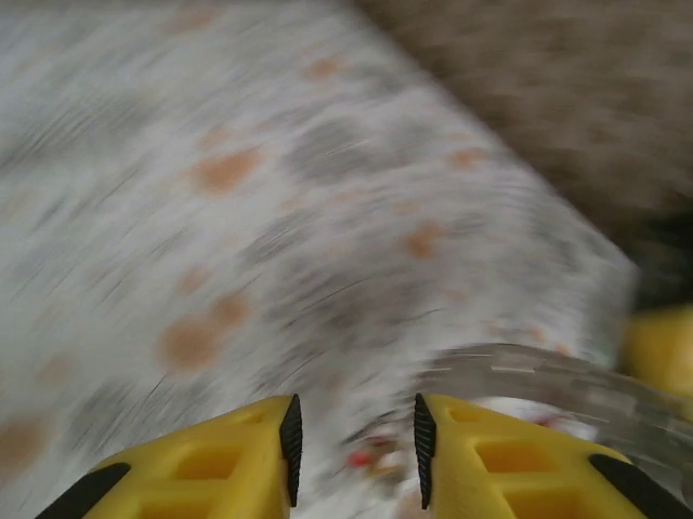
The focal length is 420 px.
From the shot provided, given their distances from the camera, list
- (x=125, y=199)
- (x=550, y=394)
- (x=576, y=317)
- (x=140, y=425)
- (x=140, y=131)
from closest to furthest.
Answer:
(x=550, y=394)
(x=140, y=425)
(x=125, y=199)
(x=140, y=131)
(x=576, y=317)

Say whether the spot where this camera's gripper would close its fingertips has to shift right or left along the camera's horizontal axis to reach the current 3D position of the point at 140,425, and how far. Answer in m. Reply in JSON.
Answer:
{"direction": "left", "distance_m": 0.130}

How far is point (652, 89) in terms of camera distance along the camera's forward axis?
1.957 ft

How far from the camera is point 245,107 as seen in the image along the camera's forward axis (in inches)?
18.72

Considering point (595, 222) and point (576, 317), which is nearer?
point (576, 317)

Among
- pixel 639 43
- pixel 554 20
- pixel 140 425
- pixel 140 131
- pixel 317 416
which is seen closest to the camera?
pixel 140 425

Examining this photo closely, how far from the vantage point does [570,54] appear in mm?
636

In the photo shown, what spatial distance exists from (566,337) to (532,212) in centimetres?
21.1

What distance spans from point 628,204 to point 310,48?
1.843 feet

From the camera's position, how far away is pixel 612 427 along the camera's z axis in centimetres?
14.7

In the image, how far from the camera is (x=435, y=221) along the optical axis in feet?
1.652

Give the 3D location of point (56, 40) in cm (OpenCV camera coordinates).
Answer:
(-28.9, -21.6, 41.1)

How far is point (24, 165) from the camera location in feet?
1.051

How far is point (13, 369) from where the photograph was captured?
24.4 cm

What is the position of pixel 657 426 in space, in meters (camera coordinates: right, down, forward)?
(0.106, 0.057, 0.143)

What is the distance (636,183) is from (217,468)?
2.529 feet

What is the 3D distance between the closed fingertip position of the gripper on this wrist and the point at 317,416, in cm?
22.8

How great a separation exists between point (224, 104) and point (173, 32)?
0.418ft

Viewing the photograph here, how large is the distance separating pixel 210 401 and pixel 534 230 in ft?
1.605

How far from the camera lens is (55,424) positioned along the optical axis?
0.238 meters

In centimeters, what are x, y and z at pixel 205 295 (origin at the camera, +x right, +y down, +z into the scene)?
(-11.1, 2.7, 32.3)

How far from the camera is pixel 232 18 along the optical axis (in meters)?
0.576

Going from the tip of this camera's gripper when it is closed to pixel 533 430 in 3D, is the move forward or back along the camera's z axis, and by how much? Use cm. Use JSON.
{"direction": "back", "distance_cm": 2.3}

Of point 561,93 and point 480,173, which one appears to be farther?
point 561,93

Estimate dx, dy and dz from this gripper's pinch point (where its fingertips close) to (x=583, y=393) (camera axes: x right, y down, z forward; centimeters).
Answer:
(8.3, 1.4, 5.9)

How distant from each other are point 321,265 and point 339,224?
0.061 metres

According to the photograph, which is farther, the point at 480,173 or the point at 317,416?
the point at 480,173
